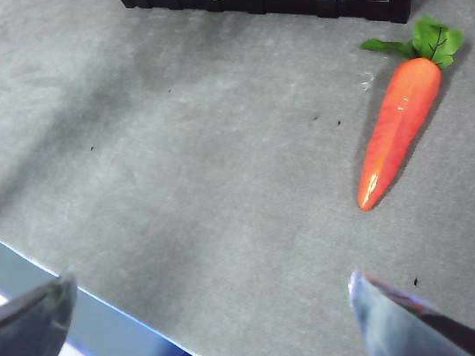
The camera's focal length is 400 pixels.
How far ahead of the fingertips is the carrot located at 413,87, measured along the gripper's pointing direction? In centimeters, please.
Approx. 23.3 cm.
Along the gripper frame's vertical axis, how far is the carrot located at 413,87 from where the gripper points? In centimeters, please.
It's 4.4 cm up in the gripper's frame.
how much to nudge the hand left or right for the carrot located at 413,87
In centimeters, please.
About 16.5 cm to the right, I think.
